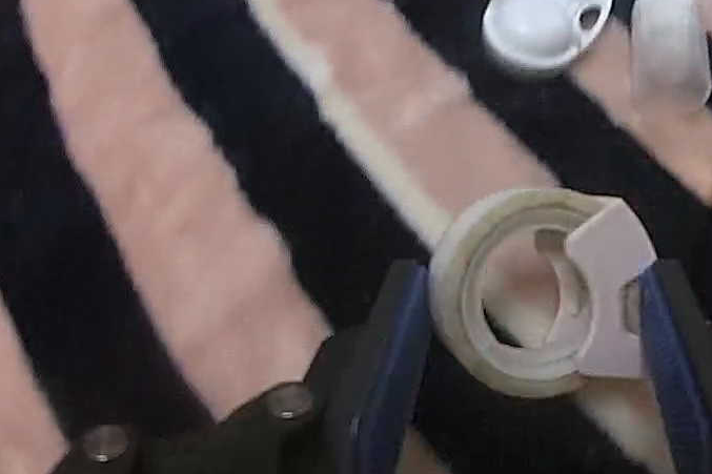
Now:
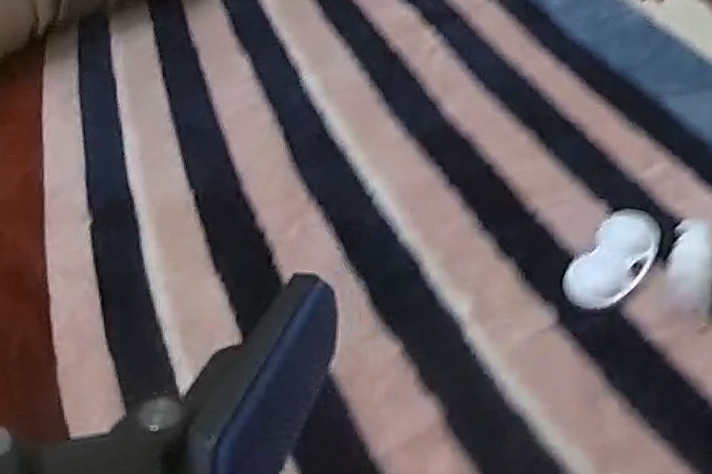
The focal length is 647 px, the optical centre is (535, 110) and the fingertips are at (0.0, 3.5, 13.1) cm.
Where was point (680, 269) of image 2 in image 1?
[656, 20]
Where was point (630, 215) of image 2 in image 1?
out of view
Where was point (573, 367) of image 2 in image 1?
[506, 165]
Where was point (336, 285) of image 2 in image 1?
[108, 38]
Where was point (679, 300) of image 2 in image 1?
[660, 66]
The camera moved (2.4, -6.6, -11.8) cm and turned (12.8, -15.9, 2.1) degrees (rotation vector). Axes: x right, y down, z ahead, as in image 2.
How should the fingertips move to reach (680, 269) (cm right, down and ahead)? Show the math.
In image 1: (656, 20)
Lens distortion: small
Without the rotation = (656, 20) rotated by (-12.8, 15.9, -2.1) degrees = (855, 156)
Disparity in x = 855 - 680 = 175 px
Pixels from centre = 855 - 535 = 320 px
Depth = (focal length × move right - pixels from centre × move ahead) / disparity = (647 × 2.4 - 320 × (-11.8)) / 175 = (1552.8 - (-3776)) / 175 = 5328.8 / 175 = 30.5 cm
Right of the camera ≈ 7.1 cm
Down from the camera ≈ 7.8 cm
Offset = (right, down, depth) - fingertips = (7.1, 7.8, 30.5) - (0.0, 3.5, 13.1) = (7.1, 4.3, 17.4) cm
If I closed now, would that point be between the fingertips? no
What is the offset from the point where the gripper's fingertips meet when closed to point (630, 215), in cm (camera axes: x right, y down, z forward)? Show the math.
In image 1: out of view, so can't triangulate
Depth by eye ≈ 33.7 cm
Right of the camera = (x - centre x) × depth / focal length = (630 - 535) × 33.7 / 647 = 4.9 cm
Down from the camera = (y - centre y) × depth / focal length = (215 - 110) × 33.7 / 647 = 5.5 cm
Offset = (right, down, depth) - fingertips = (4.9, 5.5, 33.7) - (0.0, 3.5, 13.1) = (4.9, 2.0, 20.6) cm
If I closed now, would that point be between the fingertips? no
